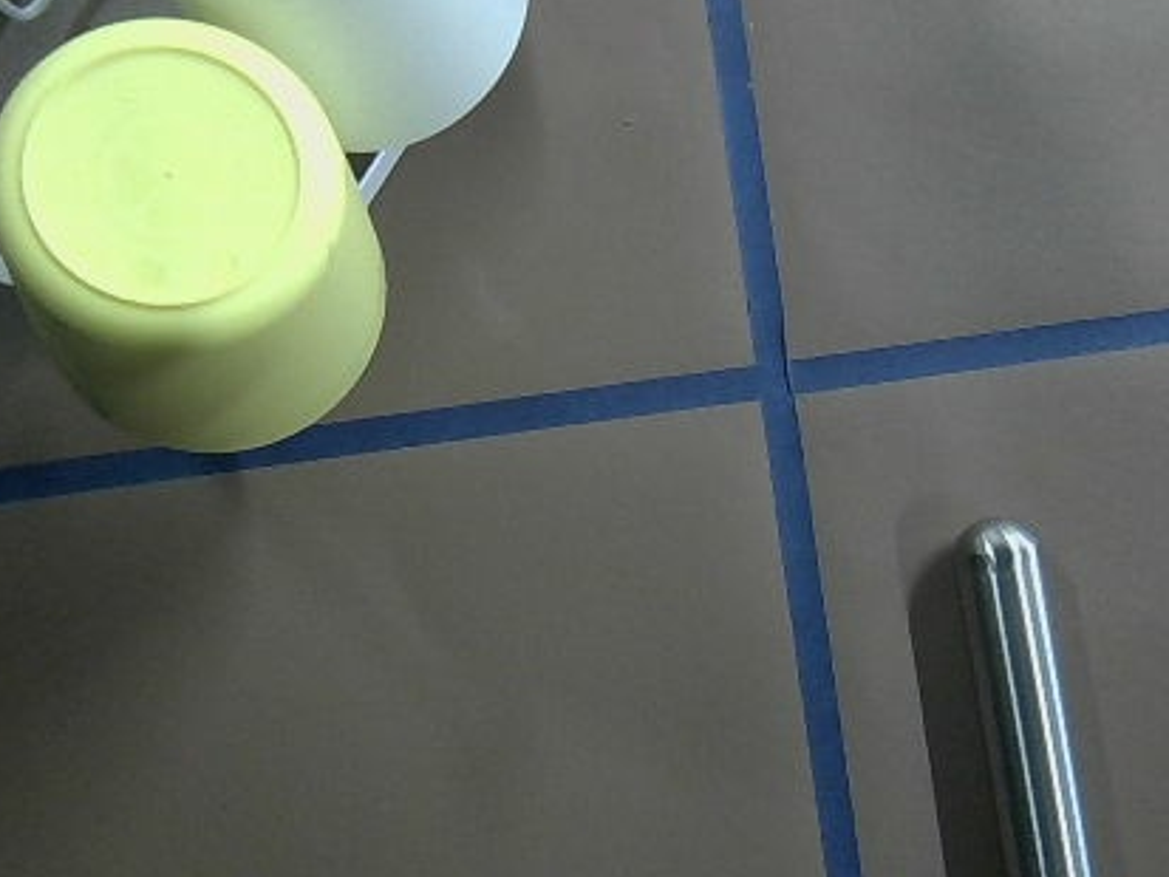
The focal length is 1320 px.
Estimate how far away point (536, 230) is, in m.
0.372
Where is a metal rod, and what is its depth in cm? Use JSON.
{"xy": [1009, 598], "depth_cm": 35.1}
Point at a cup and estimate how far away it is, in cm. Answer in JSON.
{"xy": [185, 230], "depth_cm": 21.5}
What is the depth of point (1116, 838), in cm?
36.6
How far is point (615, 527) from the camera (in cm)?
36.9
